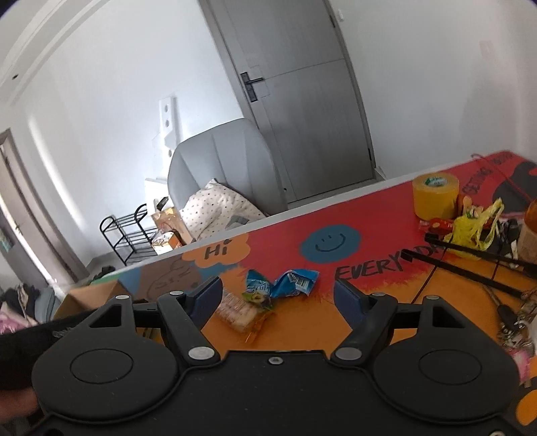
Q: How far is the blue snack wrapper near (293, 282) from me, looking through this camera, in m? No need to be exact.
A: 0.31 metres from the camera.
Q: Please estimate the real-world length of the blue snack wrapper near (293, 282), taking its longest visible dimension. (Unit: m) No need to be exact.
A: Looks like 0.05 metres.
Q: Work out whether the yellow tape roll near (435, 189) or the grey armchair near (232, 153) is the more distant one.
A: The grey armchair lies farther out.
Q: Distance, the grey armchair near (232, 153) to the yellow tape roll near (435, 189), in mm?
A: My estimate is 832 millimetres.
